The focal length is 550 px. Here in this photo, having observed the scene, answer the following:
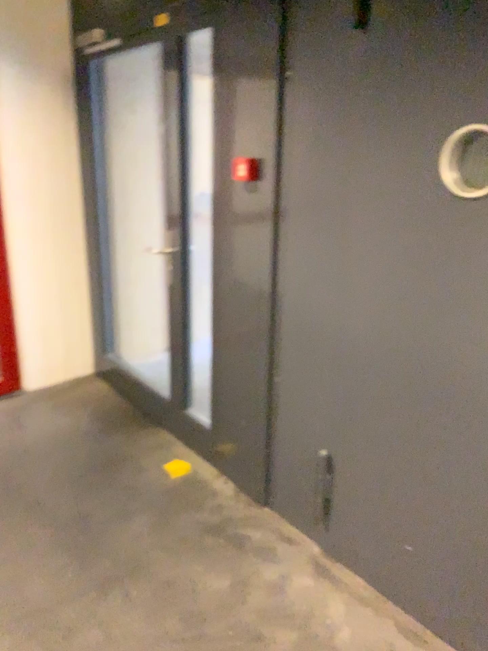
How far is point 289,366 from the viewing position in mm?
2281

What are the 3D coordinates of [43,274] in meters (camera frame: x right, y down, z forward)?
(-1.28, -0.28, 3.52)

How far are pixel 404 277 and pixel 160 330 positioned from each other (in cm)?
267

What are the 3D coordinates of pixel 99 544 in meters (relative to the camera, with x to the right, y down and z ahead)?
(-0.59, 0.92, 2.24)

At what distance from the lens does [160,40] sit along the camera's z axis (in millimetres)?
2881

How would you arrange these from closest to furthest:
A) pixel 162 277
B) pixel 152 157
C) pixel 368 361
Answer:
pixel 368 361 < pixel 152 157 < pixel 162 277

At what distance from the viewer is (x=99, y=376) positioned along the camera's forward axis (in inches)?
150

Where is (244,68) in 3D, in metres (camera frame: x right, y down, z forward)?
(0.00, -0.99, 2.18)

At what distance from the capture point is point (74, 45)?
3311mm

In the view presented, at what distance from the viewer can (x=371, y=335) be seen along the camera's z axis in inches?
74.9

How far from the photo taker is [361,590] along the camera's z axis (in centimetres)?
205

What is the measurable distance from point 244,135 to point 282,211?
0.37 m

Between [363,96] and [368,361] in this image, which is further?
[368,361]

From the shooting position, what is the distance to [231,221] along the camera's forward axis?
2.43 m

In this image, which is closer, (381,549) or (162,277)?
(381,549)

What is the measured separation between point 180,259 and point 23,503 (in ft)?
4.51

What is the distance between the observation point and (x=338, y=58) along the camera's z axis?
182 cm

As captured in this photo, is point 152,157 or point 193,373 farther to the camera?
point 152,157

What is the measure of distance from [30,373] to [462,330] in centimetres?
289

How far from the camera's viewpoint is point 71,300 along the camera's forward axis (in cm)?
371

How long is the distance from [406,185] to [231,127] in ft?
3.02

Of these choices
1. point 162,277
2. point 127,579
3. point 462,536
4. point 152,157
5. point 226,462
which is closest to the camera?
point 462,536

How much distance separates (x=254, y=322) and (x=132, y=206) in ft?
5.87
